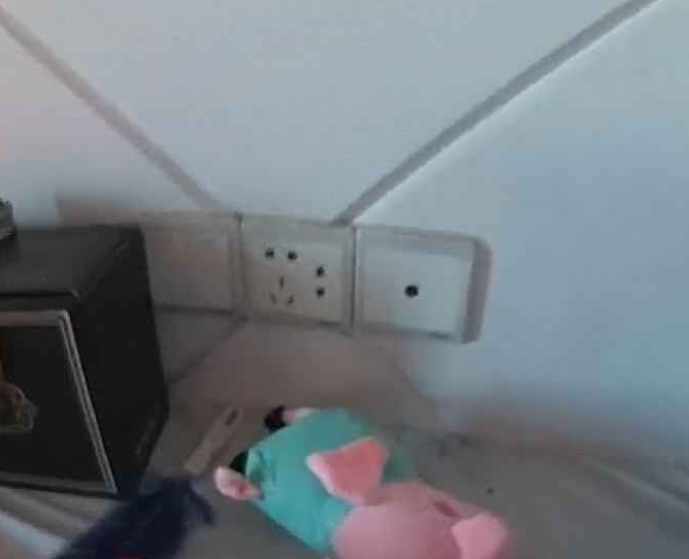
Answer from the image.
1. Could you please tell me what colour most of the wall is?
Most of the wall is white.
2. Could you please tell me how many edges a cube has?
A cube has twelve edges.
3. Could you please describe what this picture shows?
A pink plush pig in teal clothing lies on a pale surface near a black box, below a row of electrical wall plates.
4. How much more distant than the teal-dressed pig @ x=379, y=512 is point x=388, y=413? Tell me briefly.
That's about 16.4 cm.
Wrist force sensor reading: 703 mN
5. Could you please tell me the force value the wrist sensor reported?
703 mN
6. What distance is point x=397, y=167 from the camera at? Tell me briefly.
That's 41.1 cm.
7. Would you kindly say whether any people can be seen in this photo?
No people visible
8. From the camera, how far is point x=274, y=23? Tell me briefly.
About 38.1 cm from the camera.
